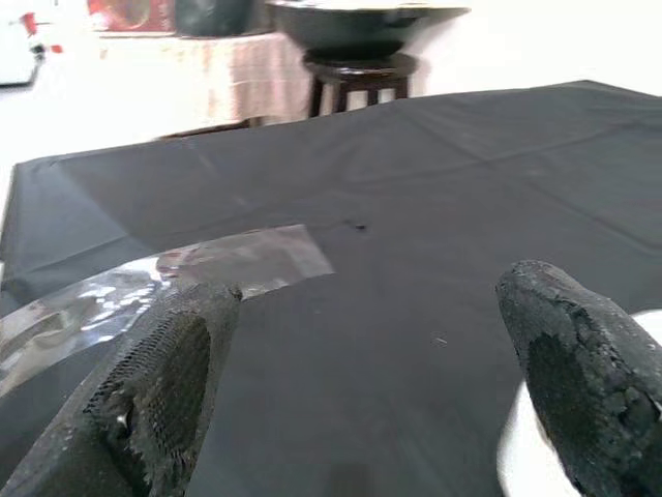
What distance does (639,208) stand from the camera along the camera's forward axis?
0.33 meters

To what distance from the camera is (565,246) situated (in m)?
0.28

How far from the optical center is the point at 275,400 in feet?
0.57

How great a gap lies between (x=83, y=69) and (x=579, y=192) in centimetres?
101.4

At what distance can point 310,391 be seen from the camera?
17.9 cm

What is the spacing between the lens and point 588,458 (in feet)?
0.23

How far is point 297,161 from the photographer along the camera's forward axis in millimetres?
369

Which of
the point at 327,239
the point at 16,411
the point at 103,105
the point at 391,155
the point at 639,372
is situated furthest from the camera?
the point at 103,105

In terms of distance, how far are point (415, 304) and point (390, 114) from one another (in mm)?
306

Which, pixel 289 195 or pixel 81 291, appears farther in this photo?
pixel 289 195

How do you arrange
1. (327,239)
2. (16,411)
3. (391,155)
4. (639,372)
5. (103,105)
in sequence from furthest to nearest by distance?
(103,105), (391,155), (327,239), (16,411), (639,372)

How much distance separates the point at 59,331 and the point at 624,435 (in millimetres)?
223

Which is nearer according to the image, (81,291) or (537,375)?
(537,375)

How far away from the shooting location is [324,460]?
156mm

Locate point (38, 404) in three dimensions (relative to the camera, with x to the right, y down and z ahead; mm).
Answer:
(-120, 65, 172)

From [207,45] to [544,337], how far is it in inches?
43.27

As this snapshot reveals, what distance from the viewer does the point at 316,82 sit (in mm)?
1022

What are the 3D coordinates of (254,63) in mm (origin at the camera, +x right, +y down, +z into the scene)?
(-196, -460, 1069)

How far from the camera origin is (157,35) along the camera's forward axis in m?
0.97

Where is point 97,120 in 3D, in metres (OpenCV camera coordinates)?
(-0.554, -0.293, 0.992)

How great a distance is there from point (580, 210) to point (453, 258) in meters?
0.14

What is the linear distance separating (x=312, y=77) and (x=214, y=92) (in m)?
0.26

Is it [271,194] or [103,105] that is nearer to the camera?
[271,194]
